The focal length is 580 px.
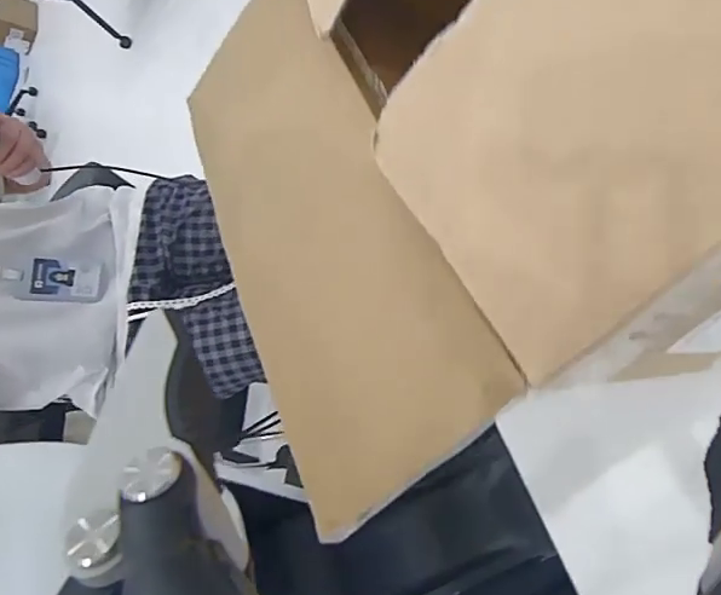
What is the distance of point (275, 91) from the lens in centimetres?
33.1

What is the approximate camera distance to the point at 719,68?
0.140 metres

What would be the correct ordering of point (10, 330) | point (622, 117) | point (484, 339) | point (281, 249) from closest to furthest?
point (622, 117) < point (484, 339) < point (281, 249) < point (10, 330)

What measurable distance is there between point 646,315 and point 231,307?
778 mm

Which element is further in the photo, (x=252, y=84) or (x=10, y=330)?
(x=10, y=330)

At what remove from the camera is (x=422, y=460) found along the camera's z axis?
22.4 centimetres

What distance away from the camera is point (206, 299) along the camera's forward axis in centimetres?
92.4

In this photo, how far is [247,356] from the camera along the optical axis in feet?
2.898

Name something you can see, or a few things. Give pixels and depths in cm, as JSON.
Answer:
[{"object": "box", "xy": [707, 27], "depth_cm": 14.2}]

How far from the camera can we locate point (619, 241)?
16.5 cm

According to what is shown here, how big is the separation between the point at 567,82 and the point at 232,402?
875 millimetres

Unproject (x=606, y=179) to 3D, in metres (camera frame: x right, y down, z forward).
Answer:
(0.074, -0.037, 0.168)

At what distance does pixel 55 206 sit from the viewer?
0.953 meters

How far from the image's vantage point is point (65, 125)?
10.997ft

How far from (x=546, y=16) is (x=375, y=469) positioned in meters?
0.184

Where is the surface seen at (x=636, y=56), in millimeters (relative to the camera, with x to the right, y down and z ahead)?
(81, -74, 159)

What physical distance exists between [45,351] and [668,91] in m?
0.926

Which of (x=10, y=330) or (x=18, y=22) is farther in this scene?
(x=18, y=22)
